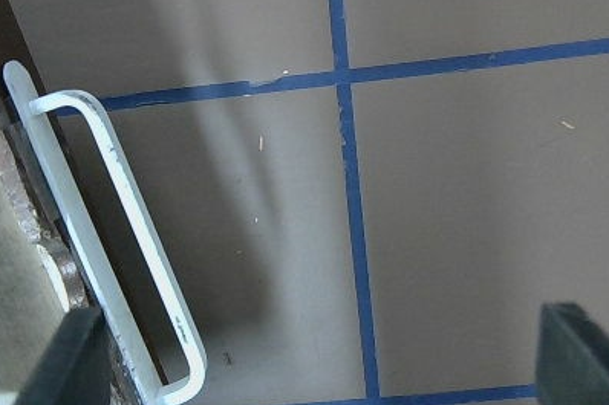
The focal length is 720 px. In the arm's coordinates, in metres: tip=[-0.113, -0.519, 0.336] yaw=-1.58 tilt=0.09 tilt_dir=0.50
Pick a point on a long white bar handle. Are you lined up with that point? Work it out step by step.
Long white bar handle: at (158, 396)
Going straight down, the gripper lands at: (320, 141)
Error right in the picture ~ -0.083 m
Error up in the picture ~ -0.111 m
Picture right, in the arm's axes = (cos(yaw), sin(yaw)) = (cos(-1.58), sin(-1.58)) = (-0.009, -1.000)
Picture up, in the arm's axes = (-sin(yaw), cos(yaw)) = (1.000, -0.009)
Move = error right * picture right + error up * picture up = -0.083 * (-0.009, -1.000) + (-0.111) * (1.000, -0.009) = (-0.110, 0.084) m
Target = tip + move = (-0.113, -0.519) + (-0.110, 0.084) = (-0.223, -0.435) m
Distance to move = sqrt((-0.110)**2 + 0.084**2) = 0.138 m
Lined up (within 0.02 m)? 0.138 >= 0.02, so no
